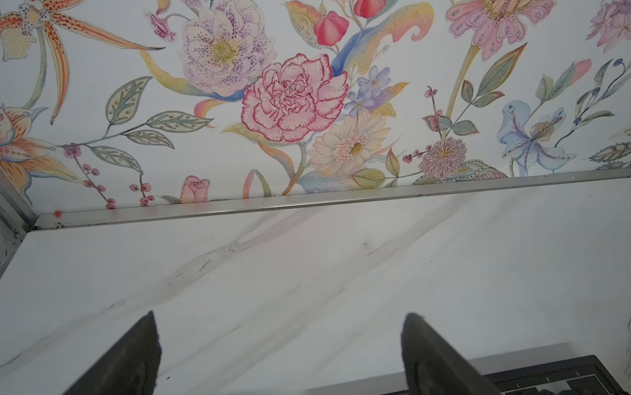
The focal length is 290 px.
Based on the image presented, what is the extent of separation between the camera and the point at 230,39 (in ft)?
1.087

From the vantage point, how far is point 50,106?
0.326 metres

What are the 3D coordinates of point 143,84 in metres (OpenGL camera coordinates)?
(-0.223, 0.137, -0.339)

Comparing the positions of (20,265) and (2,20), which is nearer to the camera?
(2,20)

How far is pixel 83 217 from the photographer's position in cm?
44.0

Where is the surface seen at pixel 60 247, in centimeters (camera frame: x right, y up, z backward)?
(-37.1, -6.8, -38.6)

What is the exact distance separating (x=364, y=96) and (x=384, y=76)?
0.123ft

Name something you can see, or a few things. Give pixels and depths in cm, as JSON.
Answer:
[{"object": "worktop", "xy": [318, 273], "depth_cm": 41.6}]

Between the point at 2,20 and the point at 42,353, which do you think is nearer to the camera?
the point at 2,20

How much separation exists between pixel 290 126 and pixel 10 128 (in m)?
0.383

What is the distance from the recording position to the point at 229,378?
322mm

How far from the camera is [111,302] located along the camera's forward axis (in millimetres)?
350

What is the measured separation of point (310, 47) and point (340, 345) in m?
0.346

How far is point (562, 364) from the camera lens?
36.2cm

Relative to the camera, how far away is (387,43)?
38.9cm

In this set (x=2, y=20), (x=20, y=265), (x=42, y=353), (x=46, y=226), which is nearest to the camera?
(x=2, y=20)

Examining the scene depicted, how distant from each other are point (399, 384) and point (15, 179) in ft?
1.902

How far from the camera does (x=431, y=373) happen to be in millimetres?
86
